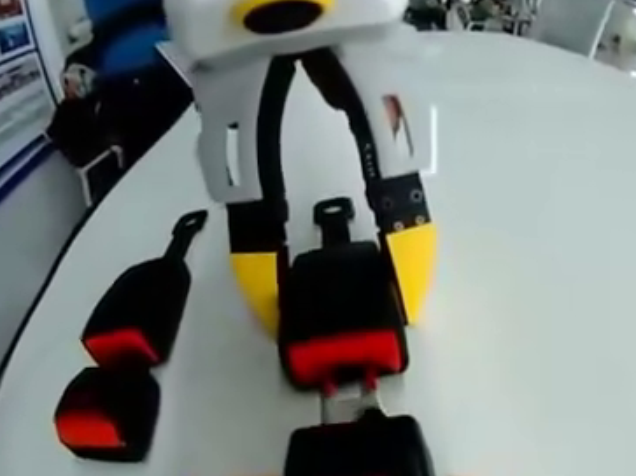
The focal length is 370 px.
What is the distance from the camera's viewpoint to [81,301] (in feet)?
0.828

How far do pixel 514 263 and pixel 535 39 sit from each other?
1530 mm

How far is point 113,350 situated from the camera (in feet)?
0.550

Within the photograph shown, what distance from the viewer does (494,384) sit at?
0.134 metres

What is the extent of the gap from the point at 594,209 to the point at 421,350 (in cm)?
18.8

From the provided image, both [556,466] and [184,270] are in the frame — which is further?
[184,270]

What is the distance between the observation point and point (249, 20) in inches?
4.02

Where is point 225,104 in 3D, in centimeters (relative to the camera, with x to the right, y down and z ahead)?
(-4.0, -5.9, 14.9)

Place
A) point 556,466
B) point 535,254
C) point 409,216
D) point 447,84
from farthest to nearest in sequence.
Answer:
point 447,84 > point 535,254 > point 409,216 > point 556,466

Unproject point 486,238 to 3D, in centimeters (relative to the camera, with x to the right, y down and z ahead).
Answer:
(10.2, -0.3, 21.1)

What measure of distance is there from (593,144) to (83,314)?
1.657 ft

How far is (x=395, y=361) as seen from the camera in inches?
5.48

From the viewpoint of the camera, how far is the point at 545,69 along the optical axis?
640 mm

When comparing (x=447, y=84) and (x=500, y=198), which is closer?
(x=500, y=198)

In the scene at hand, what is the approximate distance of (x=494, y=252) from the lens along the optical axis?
20.0cm

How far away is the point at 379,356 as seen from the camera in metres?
0.139

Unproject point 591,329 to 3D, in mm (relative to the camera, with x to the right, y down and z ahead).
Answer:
(135, 39, 142)

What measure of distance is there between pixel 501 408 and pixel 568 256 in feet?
0.380

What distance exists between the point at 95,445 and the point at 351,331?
0.129 metres

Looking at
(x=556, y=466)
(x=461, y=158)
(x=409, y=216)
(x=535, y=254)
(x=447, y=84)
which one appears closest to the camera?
(x=556, y=466)

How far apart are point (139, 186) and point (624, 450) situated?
49.9 cm

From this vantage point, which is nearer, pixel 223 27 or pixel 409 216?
pixel 223 27

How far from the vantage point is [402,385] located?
5.67 inches
